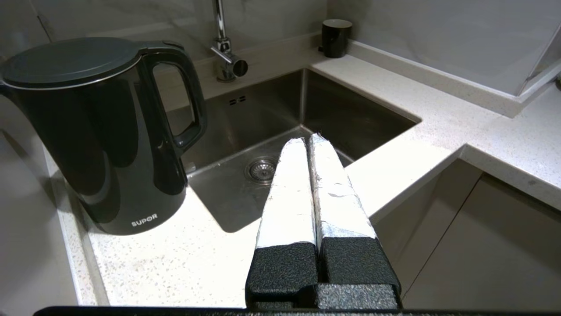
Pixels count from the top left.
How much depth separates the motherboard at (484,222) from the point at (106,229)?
I can't tell, because I don't see any motherboard.

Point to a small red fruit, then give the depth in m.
There isn't a small red fruit in this view.

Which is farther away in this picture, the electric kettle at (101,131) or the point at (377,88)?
The point at (377,88).

